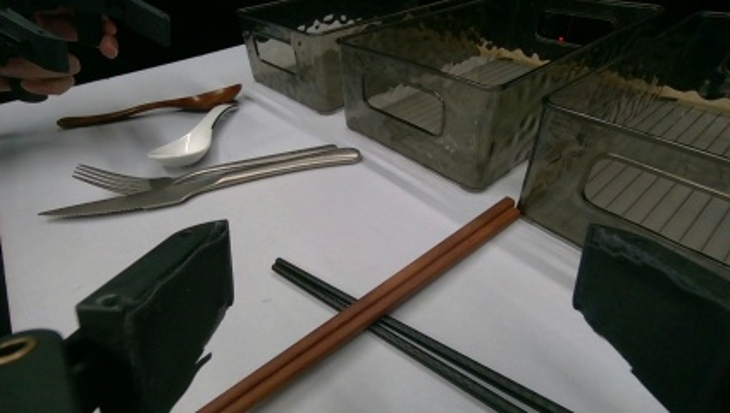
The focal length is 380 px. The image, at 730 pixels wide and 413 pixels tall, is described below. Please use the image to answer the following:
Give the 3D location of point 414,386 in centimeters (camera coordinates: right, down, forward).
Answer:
(2.1, 7.7, 15.9)

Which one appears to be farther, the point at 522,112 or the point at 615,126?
the point at 522,112

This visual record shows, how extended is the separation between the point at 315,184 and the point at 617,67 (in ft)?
0.712

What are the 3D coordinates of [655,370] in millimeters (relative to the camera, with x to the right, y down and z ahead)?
(53, 30, 68)

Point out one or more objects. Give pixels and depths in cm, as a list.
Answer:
- dark brown wooden spoon [145, 105]: 38.7 cm

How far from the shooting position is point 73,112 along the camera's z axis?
411mm

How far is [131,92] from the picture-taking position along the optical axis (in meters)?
0.451

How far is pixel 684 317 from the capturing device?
0.061m

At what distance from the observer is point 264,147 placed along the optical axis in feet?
1.077

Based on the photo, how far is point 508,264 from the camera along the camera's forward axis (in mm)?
206

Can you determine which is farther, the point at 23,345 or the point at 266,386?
the point at 266,386

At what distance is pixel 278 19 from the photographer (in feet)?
1.458

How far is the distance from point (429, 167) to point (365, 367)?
15.9 cm

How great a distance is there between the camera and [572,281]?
194mm

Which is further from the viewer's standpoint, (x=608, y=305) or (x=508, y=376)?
(x=508, y=376)

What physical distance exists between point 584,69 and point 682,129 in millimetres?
112

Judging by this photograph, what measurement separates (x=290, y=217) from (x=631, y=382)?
198 mm

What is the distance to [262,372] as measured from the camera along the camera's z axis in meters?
0.163
